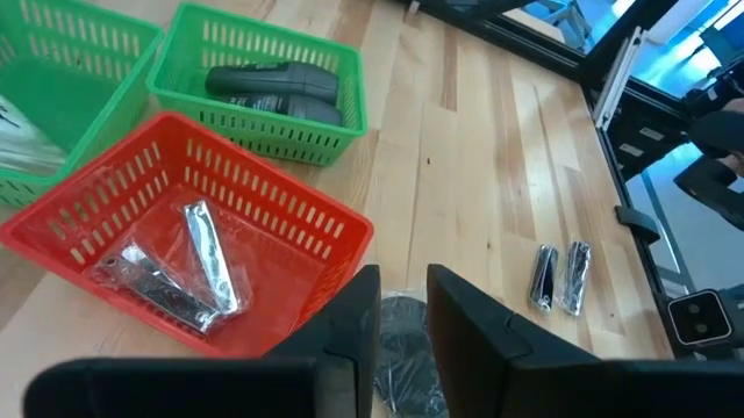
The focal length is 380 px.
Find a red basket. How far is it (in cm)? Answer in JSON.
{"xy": [174, 158], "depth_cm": 25.1}
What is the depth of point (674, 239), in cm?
205.9
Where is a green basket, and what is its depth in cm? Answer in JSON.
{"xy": [215, 38], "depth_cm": 32.2}
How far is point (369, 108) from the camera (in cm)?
39.8
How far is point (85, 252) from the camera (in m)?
0.213
